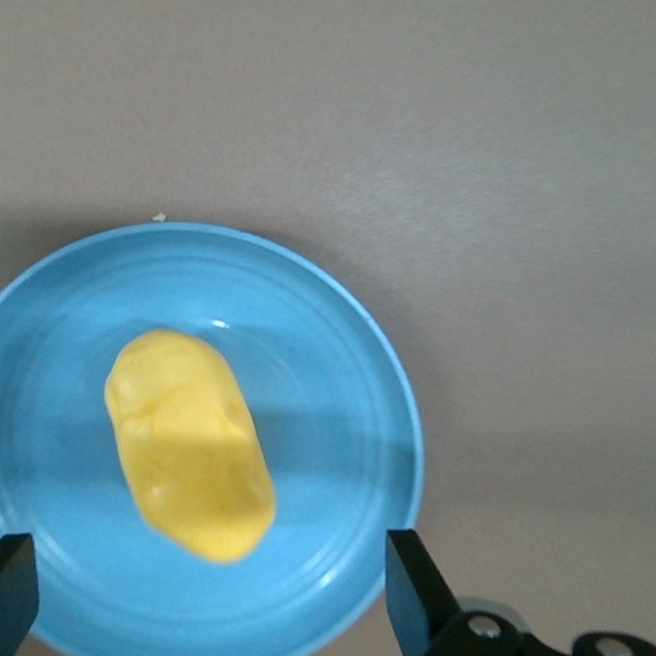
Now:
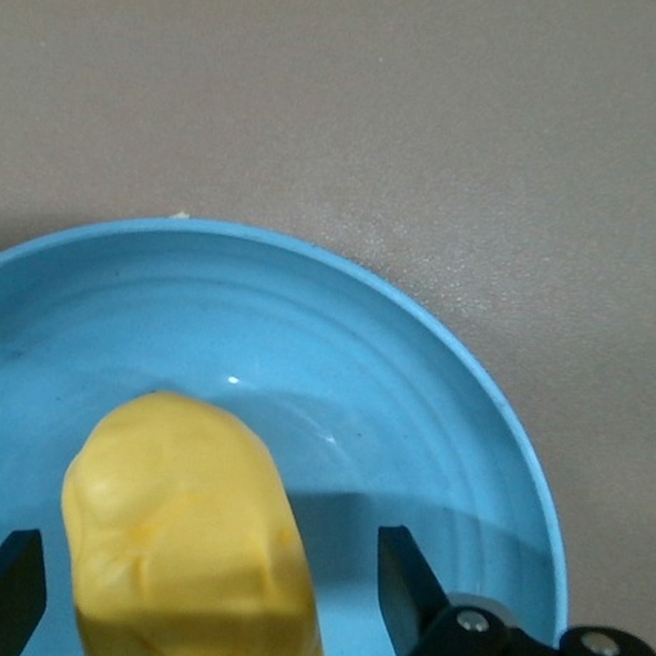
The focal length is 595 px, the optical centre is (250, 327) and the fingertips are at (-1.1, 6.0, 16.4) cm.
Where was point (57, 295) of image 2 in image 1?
[86, 276]
